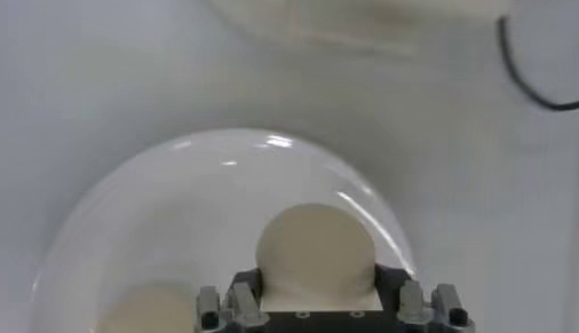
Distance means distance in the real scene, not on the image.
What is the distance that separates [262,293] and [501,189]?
0.290m

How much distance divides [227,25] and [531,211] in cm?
35.2

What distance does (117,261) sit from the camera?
0.296 metres

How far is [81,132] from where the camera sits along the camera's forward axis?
1.005ft

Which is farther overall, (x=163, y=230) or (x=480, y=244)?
(x=480, y=244)

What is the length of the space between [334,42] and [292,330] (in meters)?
0.273

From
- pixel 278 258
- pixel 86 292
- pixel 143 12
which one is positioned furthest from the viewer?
pixel 143 12

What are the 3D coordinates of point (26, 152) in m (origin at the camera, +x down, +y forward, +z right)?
(-0.010, 0.298, -0.203)

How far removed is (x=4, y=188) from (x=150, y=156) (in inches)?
4.52

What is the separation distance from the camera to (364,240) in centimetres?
22.2

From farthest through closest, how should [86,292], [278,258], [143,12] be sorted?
[143,12] → [86,292] → [278,258]

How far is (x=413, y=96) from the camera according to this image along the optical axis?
36.2cm

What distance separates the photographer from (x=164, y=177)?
0.983 feet

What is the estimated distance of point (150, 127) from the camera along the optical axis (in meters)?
0.316

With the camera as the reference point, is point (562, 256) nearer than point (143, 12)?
No

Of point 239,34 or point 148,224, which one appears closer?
point 148,224

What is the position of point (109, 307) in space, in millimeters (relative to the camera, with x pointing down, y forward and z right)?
(111, 294, -142)

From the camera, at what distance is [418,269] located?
353mm

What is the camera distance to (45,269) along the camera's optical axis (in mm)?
277

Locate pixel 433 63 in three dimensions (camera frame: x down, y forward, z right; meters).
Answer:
(-0.100, 0.368, 0.140)

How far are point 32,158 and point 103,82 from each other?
8.0 centimetres

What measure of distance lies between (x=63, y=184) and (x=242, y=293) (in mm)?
205

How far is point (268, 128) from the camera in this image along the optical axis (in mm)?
335
